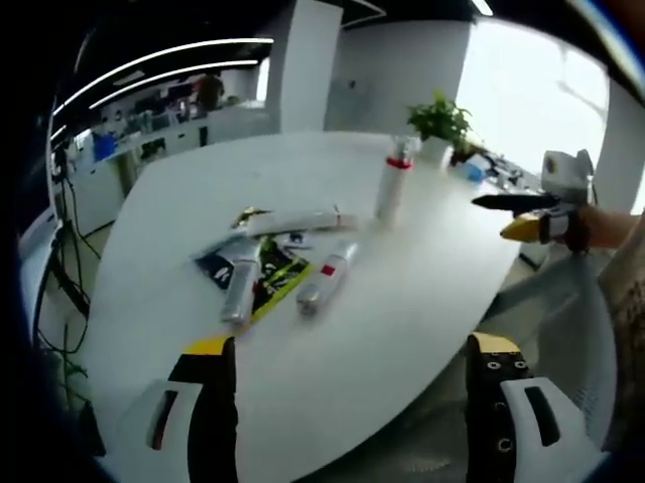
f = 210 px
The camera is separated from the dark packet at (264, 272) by 0.273 meters.
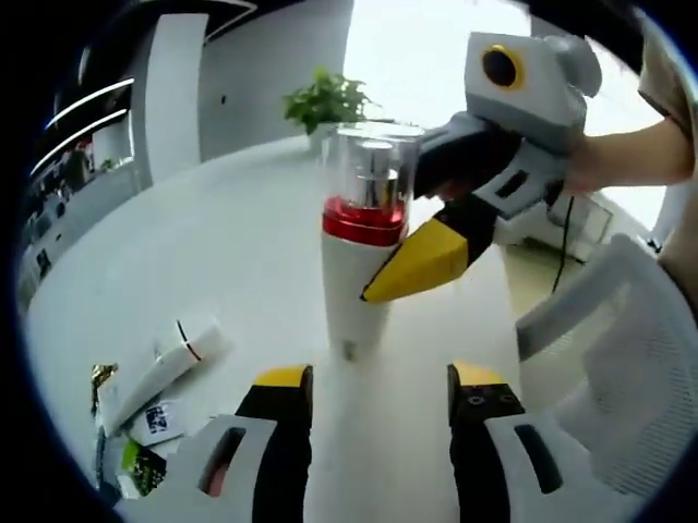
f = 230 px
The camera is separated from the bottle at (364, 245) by 0.098 meters.
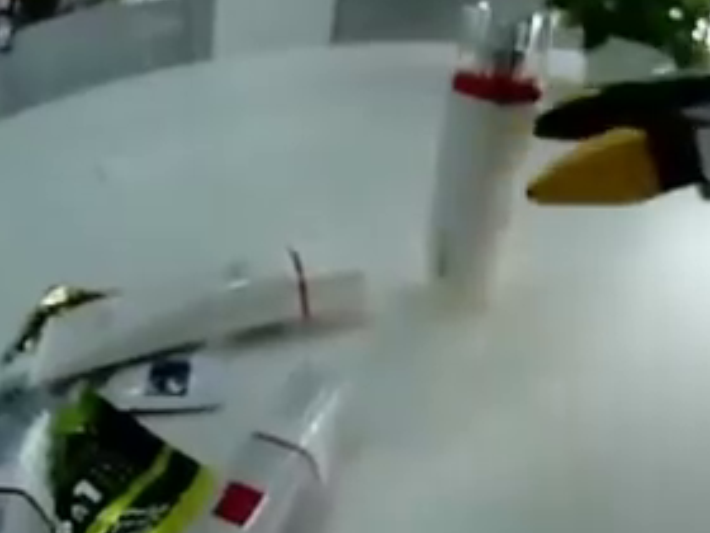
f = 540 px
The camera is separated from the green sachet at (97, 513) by 0.184 meters.
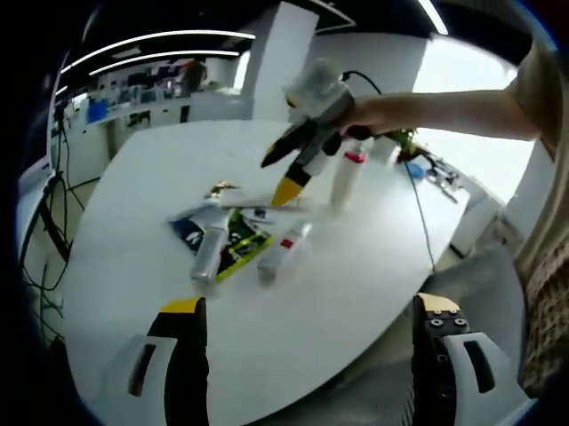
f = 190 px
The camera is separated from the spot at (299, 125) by 0.270 meters.
